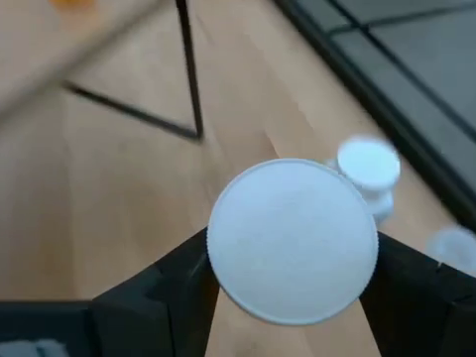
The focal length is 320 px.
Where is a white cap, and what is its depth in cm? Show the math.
Location: (294, 238)
Edge pixels: (245, 172), (338, 311)
Apparent span = sqrt((338 - 245)^2 + (311 - 172)^2) = 167 px
Physical span: about 4.3 cm
Depth = focal length * physical span / apparent span = 320 * 4.3 / 167 = 8.2 cm
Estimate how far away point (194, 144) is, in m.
0.315
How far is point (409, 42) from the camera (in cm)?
196.5
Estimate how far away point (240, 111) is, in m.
0.344
